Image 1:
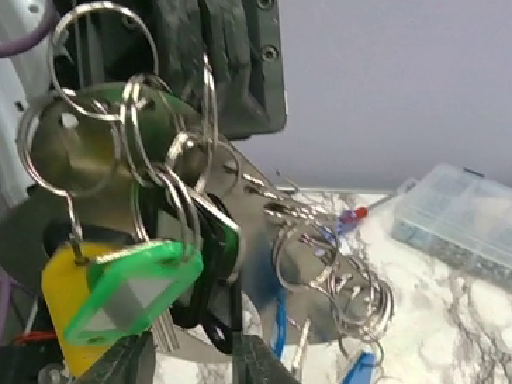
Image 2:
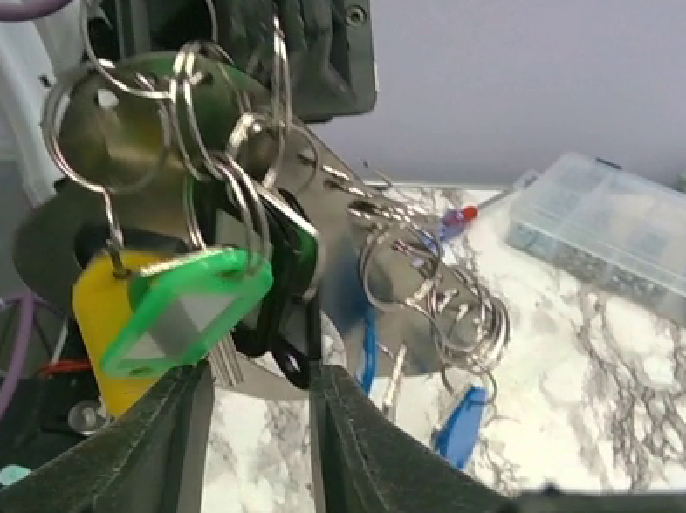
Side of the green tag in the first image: left.
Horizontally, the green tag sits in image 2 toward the left.
